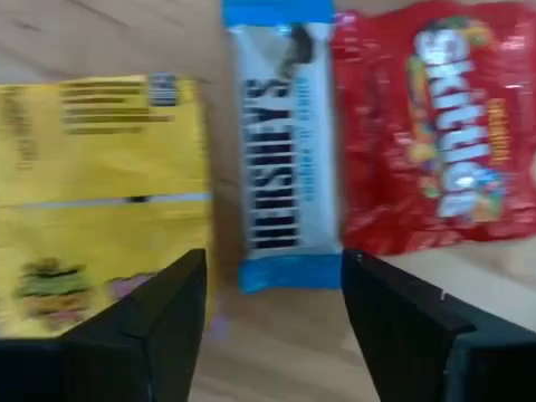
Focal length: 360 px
[request] Would the gripper have to move left or right to meet the red packet at (444, 122)?
[reply] Should be right.
[request] Give the along-axis distance from the fingertip plane to the yellow packet at (80, 190). Use m.
[reply] 0.006 meters forward.
[request] Can you confirm the yellow packet at (80, 190) lies to the right of the end effector? True or false?
[reply] false
[request] What's the horizontal offset of the blue-and-white bar from the tool tip in this view? Use m.
[reply] That's 0.001 meters right.
